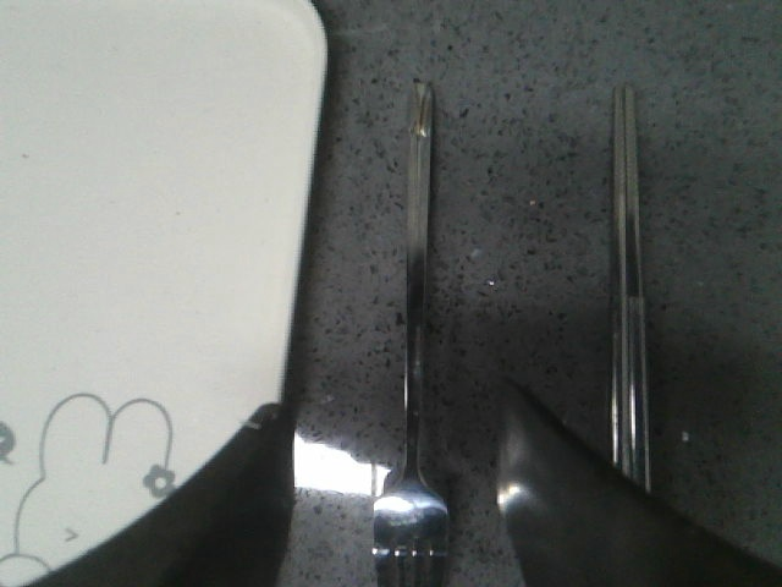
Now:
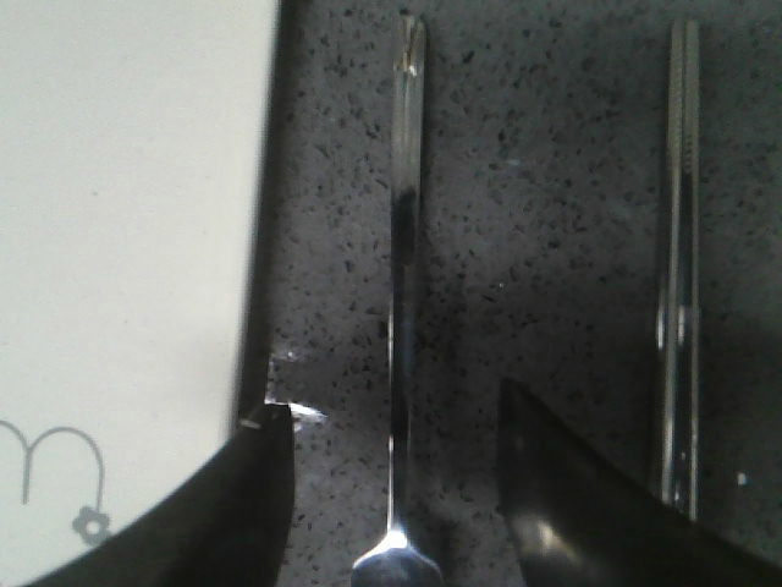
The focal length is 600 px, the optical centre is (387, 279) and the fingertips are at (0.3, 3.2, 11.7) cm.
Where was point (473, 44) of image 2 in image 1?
[468, 104]
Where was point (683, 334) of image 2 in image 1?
[633, 320]
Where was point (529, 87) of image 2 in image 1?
[510, 135]
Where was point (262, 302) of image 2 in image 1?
[305, 298]
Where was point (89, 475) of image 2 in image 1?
[160, 438]
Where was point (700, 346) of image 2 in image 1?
[647, 330]
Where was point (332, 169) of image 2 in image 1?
[361, 195]
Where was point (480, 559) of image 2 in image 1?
[478, 507]
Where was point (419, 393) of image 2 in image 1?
[428, 369]
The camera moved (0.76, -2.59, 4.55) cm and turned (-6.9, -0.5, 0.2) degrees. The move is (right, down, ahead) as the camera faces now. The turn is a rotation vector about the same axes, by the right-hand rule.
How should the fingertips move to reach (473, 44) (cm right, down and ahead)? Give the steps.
Same point in image 1: (468, 104)
Lens distortion: small
Without the rotation = (468, 104) rotated by (6.9, 0.5, -0.2) degrees = (476, 22)
Disparity in y = 22 − 44 = -22 px
Pixels from centre = 22 − 279 = -257 px
Depth = (focal length × move down − pixels from centre × move ahead) ÷ disparity = (600 × (-2.59) − (-257) × 4.55) ÷ (-22) = (-1554 − (-1169.35)) ÷ (-22) = -384.65 ÷ (-22) = 17.5 cm
Right of the camera = (x − centre x) × depth ÷ focal length = (473 − 387) × 17.5 ÷ 600 = 2.5 cm
Down from the camera = (y − centre y) × depth ÷ focal length = (44 − 279) × 17.5 ÷ 600 = -6.9 cm
From the fingertips = (right, down, depth) − fingertips = (2.5, -6.9, 17.5) − (0.3, 3.2, 11.7) = (2.2, -10.1, 5.8) cm
Would the fingertips close on that exact spot? no
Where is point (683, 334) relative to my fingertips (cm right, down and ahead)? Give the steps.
Same point in image 1: (633, 320)
Lens distortion: small
Without the rotation = (633, 320) rotated by (6.9, 0.5, -0.2) degrees = (639, 247)
Disparity in y = 247 − 334 = -87 px
Pixels from centre = 247 − 279 = -32 px
Depth = (focal length × move down − pixels from centre × move ahead) ÷ disparity = (600 × (-2.59) − (-32) × 4.55) ÷ (-87) = (-1554 − (-145.6)) ÷ (-87) = -1408.4 ÷ (-87) = 16.2 cm
Right of the camera = (x − centre x) × depth ÷ focal length = (683 − 387) × 16.2 ÷ 600 = 8.0 cm
Down from the camera = (y − centre y) × depth ÷ focal length = (334 − 279) × 16.2 ÷ 600 = 1.5 cm
From the fingertips = (right, down, depth) − fingertips = (8.0, 1.5, 16.2) − (0.3, 3.2, 11.7) = (7.7, -1.7, 4.5) cm
Would the fingertips close on that exact spot? no
